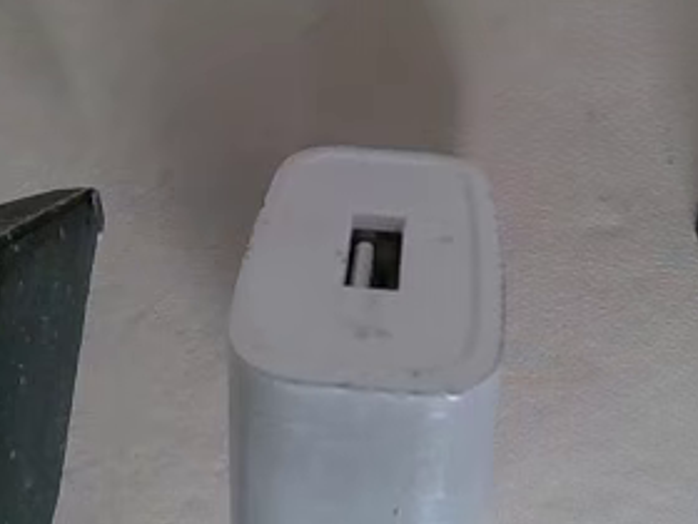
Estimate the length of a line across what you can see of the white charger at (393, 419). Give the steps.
Actual size ≈ 2.1 cm
Opposite edges: (231, 405), (492, 429)
Size in the image = √((492 - 231)² + (429 - 405)²) = 262 px
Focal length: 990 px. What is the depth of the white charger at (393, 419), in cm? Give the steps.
Distance from the camera = focal length × actual size / size in the image = 990 × 2.1 / 262 = 7.9 cm
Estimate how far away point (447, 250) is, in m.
0.086
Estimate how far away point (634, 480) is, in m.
0.123
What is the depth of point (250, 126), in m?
0.111
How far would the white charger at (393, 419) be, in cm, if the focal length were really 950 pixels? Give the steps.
Distance from the camera = focal length × actual size / size in the image = 950 × 2.1 / 262 = 7.6 cm
